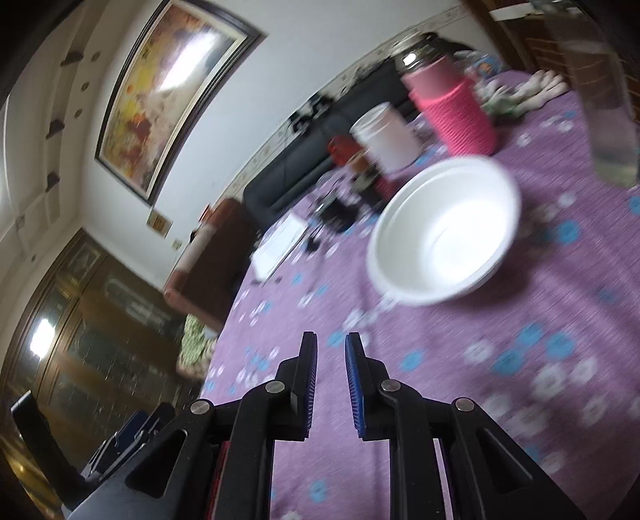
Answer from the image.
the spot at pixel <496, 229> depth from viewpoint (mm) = 182
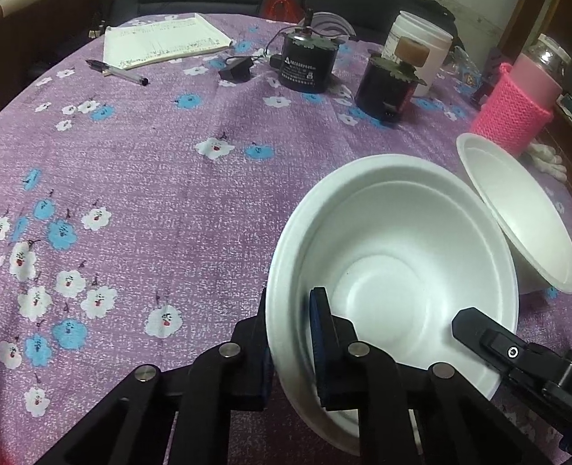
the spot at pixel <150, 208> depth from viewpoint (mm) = 155
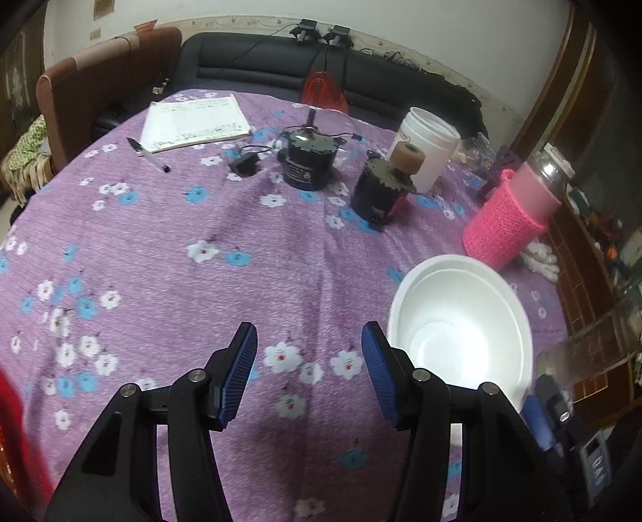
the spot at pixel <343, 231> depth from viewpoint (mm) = 249
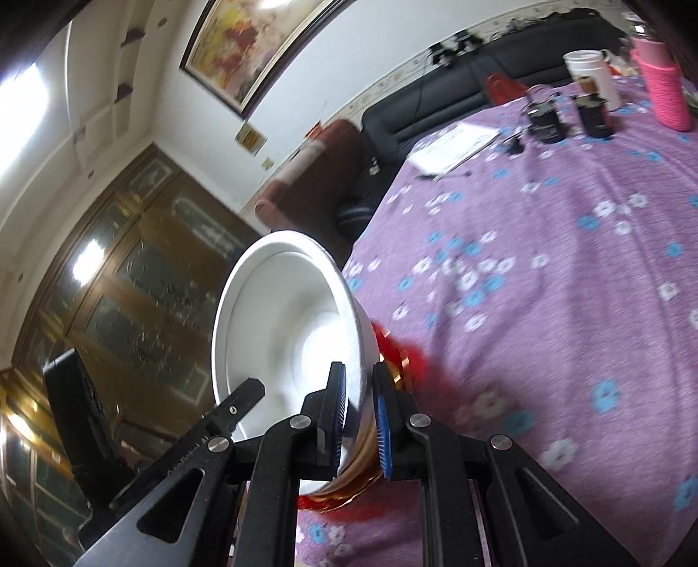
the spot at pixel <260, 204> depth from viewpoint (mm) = 1241
